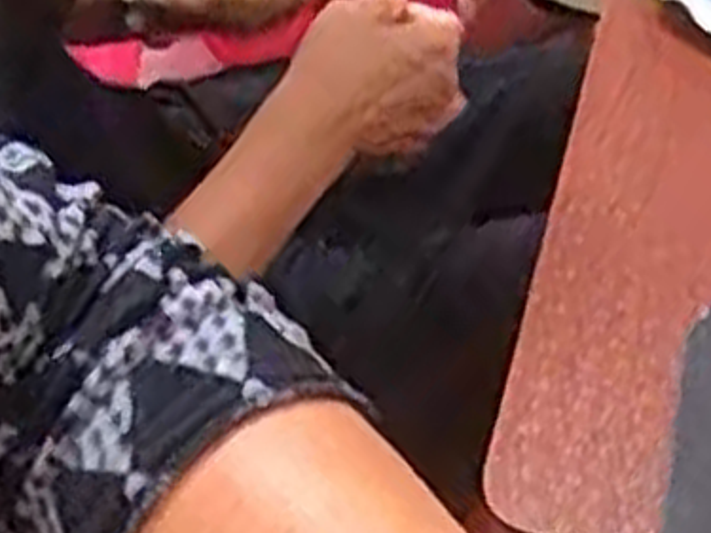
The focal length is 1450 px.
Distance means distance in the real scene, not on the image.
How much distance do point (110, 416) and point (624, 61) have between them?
62.5 cm

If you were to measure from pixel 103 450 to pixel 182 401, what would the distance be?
0.02 m

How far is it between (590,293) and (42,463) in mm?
445

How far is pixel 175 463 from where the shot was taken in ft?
0.93

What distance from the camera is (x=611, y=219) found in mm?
772

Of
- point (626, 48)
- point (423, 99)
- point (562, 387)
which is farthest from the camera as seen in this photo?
point (626, 48)

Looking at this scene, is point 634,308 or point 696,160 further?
point 696,160

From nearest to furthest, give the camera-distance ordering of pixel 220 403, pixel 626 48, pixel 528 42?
pixel 220 403 < pixel 626 48 < pixel 528 42

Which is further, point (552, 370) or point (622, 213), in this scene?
point (622, 213)

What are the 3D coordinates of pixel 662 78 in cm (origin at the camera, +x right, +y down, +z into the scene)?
(18.0, -11.1, 84.5)

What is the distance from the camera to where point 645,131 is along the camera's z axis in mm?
813

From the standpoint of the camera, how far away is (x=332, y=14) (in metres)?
0.79

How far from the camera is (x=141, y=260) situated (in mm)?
320

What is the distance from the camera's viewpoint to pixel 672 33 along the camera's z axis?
0.88 m

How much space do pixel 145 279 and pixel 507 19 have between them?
3.942ft

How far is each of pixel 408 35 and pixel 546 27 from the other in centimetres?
67.9

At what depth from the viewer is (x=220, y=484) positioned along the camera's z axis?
0.28 metres

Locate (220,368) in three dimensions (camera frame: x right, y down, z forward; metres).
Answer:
(-0.027, 0.021, 0.296)

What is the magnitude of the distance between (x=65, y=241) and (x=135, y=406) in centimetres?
4.2

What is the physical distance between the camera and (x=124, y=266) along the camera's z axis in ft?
1.05

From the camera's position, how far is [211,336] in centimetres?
30.2

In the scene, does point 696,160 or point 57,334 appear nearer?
point 57,334

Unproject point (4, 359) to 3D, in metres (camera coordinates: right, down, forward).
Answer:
(-0.071, 0.019, 0.304)
